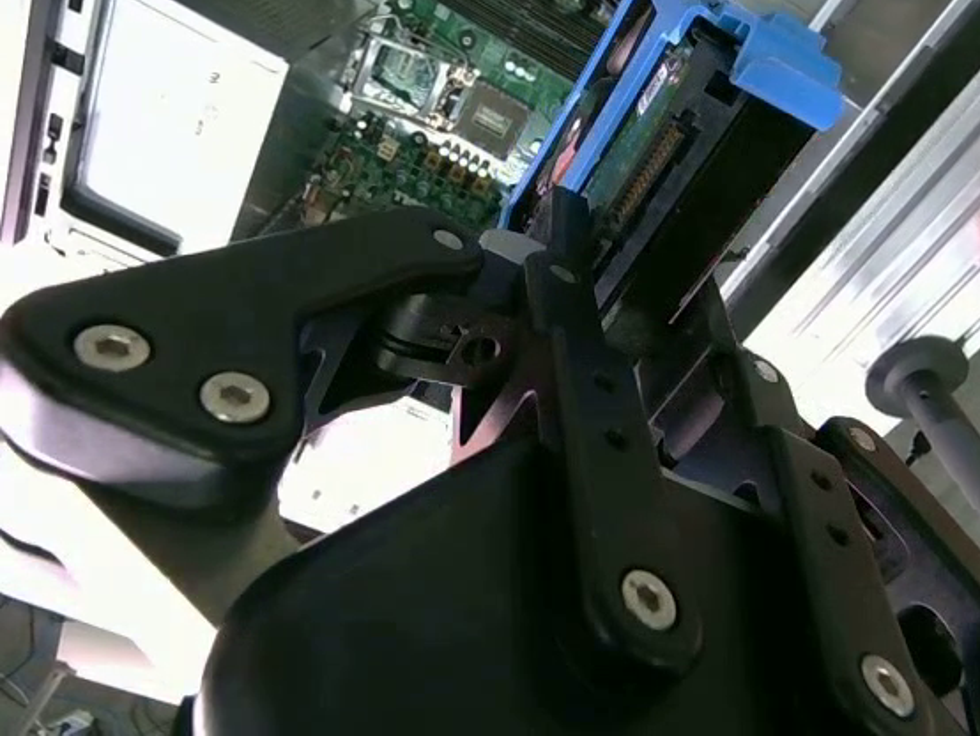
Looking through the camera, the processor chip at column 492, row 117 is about 18.3 in away.
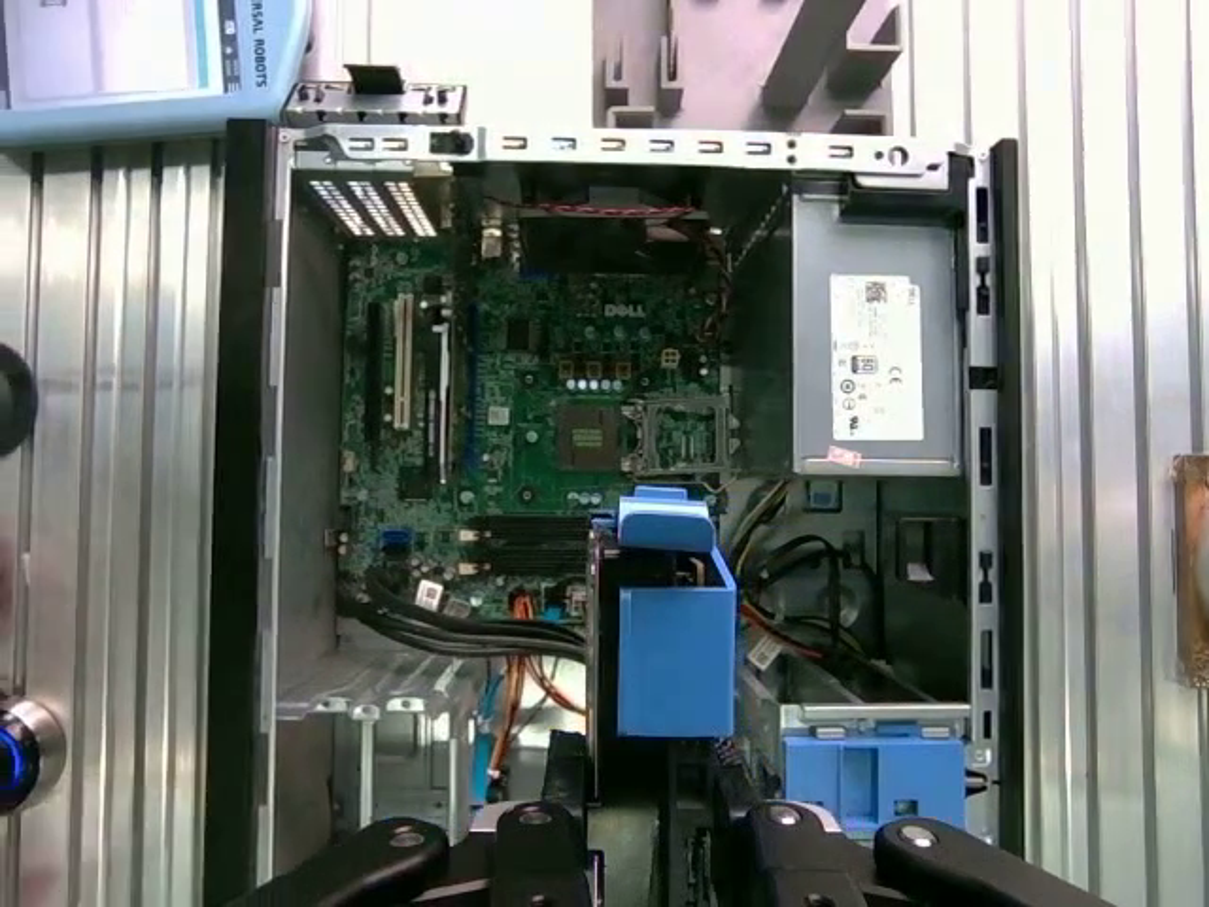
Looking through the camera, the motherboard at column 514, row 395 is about 19.0 in away.
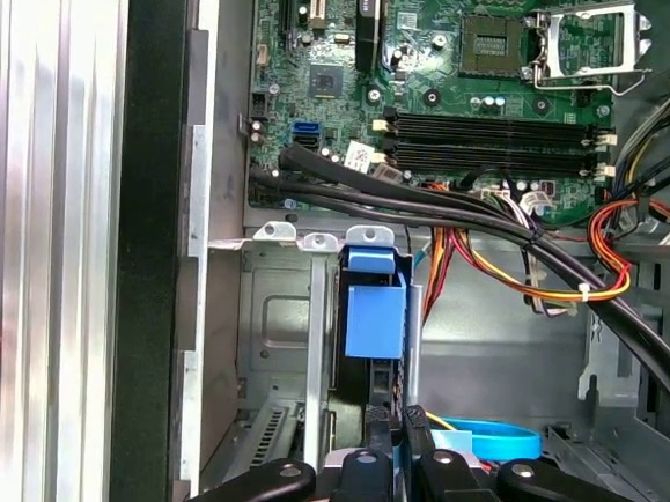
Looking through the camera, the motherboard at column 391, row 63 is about 11.9 in away.
